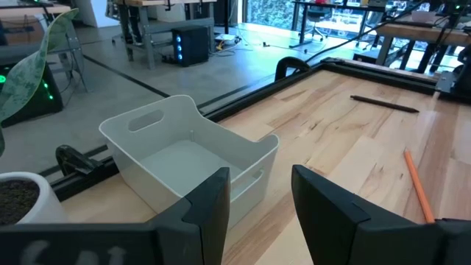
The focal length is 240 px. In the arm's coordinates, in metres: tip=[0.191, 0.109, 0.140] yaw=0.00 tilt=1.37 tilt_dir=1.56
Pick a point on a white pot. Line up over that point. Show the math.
White pot: at (46, 212)
Going straight down, the gripper lands: below the image
Error right in the image ≈ -0.166 m
Error up in the image ≈ 0.052 m
Image right, in the arm's axes = (cos(yaw), sin(yaw)) = (cos(0.00), sin(0.00)) = (1.000, 0.000)
Image up, in the arm's axes = (-sin(yaw), cos(yaw)) = (0.000, 1.000)
Move = error right × image right + error up × image up = -0.166 × (1.000, 0.000) + 0.052 × (0.000, 1.000) = (-0.166, 0.052) m
New position = tip + move = (0.191, 0.109) + (-0.166, 0.052) = (0.025, 0.161) m
Length of the move = √((-0.166)² + 0.052²) = 0.174 m
Already lined up (within 0.02 m)? 0.174 ≥ 0.02, so no
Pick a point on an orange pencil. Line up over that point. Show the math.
Orange pencil: at (421, 193)
Going straight down, the gripper lands: below the image
Error right in the image ≈ 0.244 m
Error up in the image ≈ 0.145 m
Image right, in the arm's axes = (cos(yaw), sin(yaw)) = (cos(0.00), sin(0.00)) = (1.000, 0.000)
Image up, in the arm's axes = (-sin(yaw), cos(yaw)) = (0.000, 1.000)
Move = error right × image right + error up × image up = 0.244 × (1.000, 0.000) + 0.145 × (0.000, 1.000) = (0.244, 0.145) m
New position = tip + move = (0.191, 0.109) + (0.244, 0.145) = (0.435, 0.254) m
Length of the move = √(0.244² + 0.145²) = 0.284 m
Already lined up (within 0.02 m)? 0.284 ≥ 0.02, so no
